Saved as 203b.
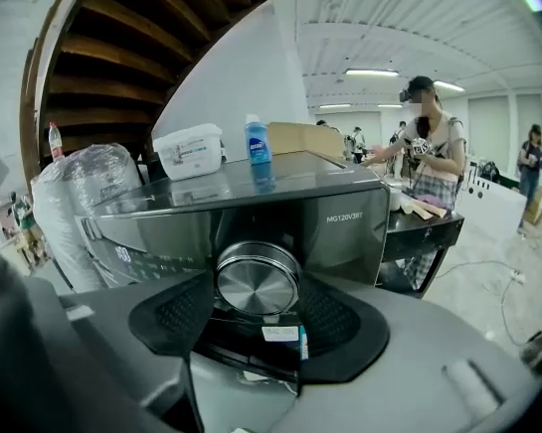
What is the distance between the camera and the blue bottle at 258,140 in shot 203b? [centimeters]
30.7
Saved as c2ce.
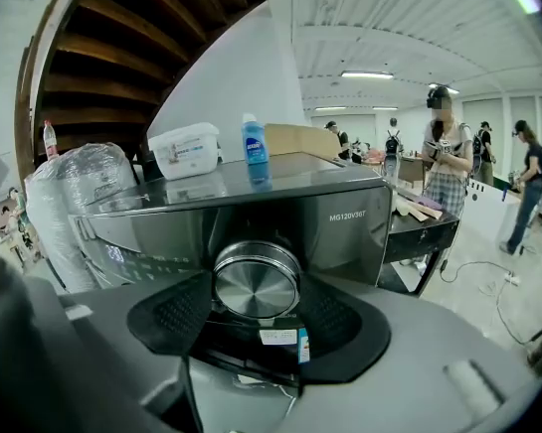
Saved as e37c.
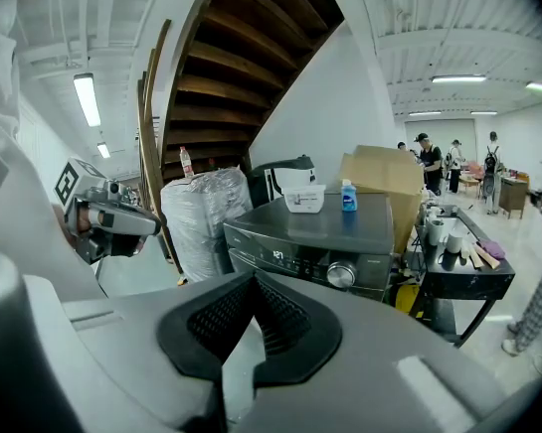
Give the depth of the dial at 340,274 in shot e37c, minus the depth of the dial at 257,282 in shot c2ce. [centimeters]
22.3
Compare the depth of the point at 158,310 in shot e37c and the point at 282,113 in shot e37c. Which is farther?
point at 282,113 in shot e37c
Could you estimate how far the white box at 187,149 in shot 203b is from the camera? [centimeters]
28.0
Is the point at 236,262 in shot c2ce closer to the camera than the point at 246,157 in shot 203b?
Yes.
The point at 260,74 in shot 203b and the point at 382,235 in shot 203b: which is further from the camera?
point at 260,74 in shot 203b
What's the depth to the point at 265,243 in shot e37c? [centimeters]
46.4
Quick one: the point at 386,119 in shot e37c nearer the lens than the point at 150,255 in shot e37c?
Yes.
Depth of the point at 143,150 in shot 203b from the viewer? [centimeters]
147.1
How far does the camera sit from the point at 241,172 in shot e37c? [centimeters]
111.6
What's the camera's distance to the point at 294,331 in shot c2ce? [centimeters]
13.9
